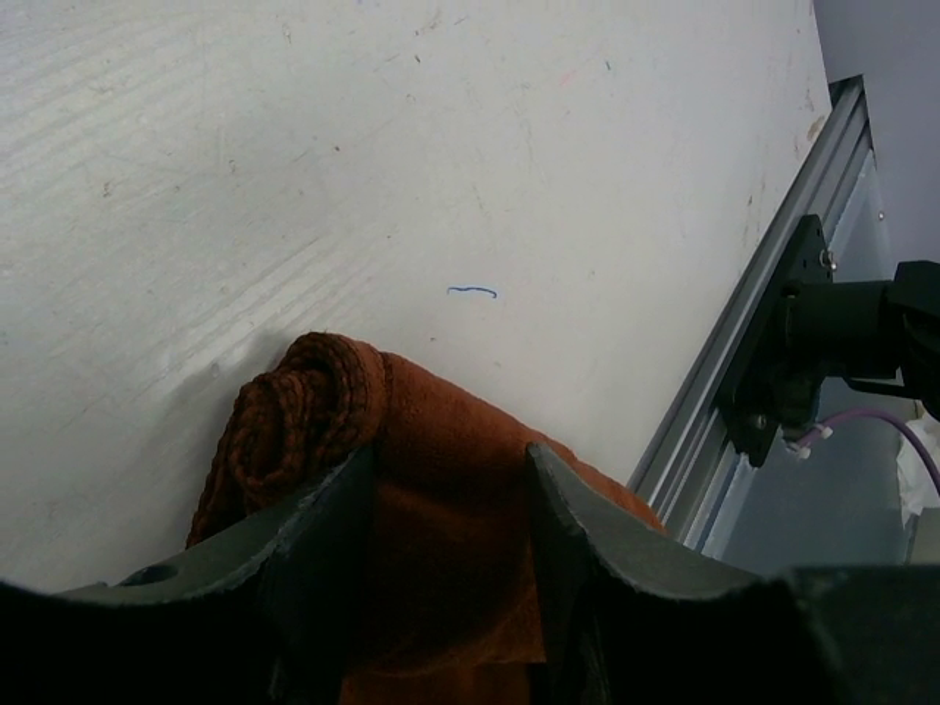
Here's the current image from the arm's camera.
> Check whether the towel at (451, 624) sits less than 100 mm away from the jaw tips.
Yes.
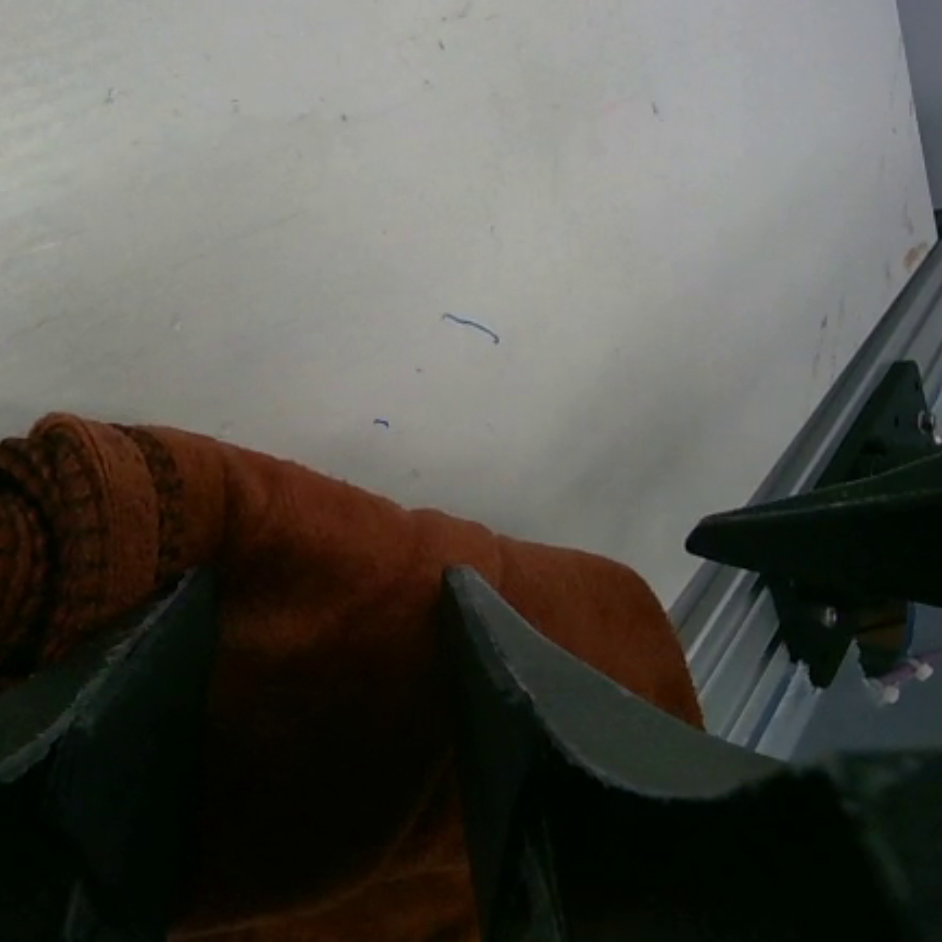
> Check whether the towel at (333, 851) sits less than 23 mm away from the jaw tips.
No.
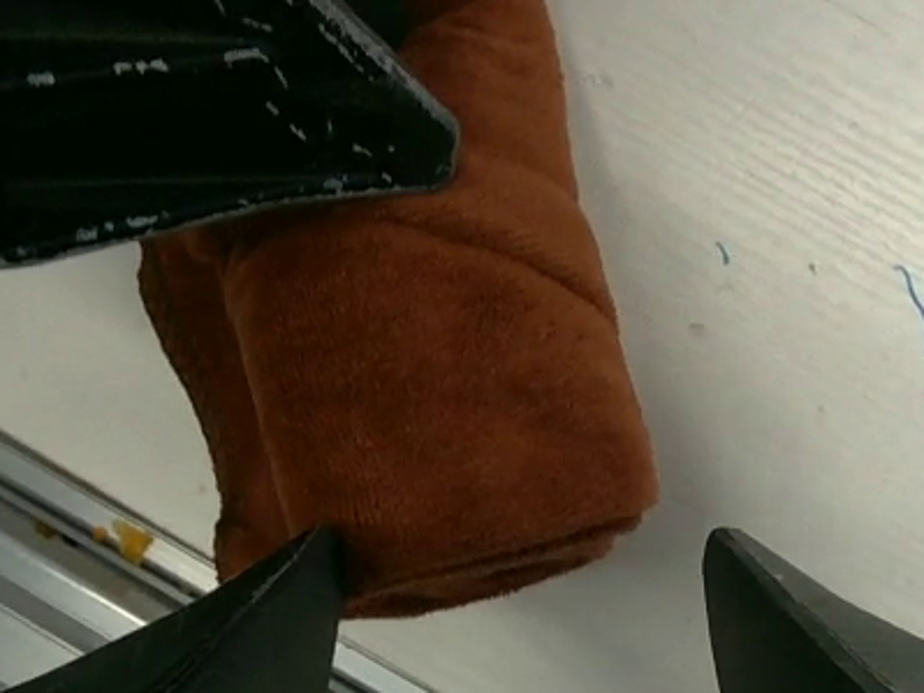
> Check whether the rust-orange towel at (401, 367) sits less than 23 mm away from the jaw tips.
No.
